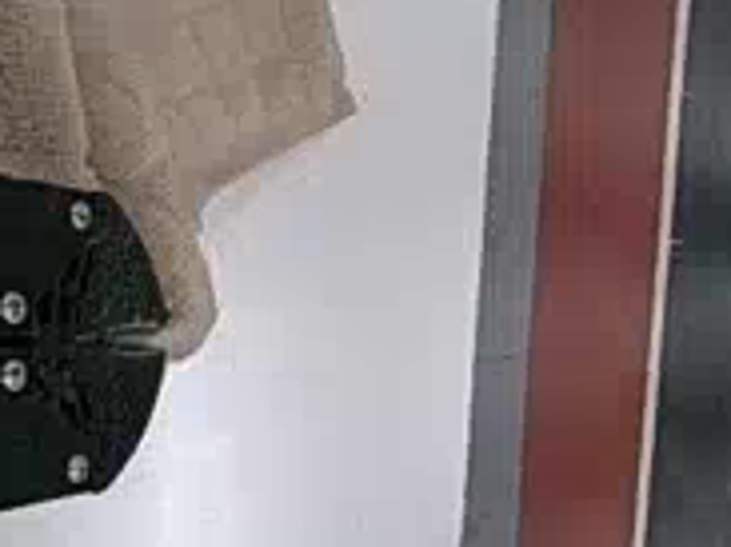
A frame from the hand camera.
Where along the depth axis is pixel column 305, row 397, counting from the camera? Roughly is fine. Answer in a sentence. Pixel column 305, row 397 lies at roughly 18 in from the camera.
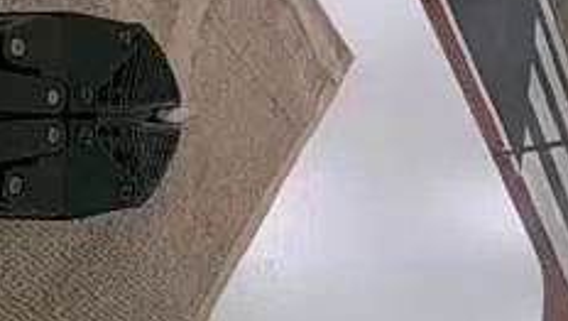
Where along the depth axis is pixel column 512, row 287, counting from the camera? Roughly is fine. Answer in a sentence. Pixel column 512, row 287 lies at roughly 22 in from the camera.
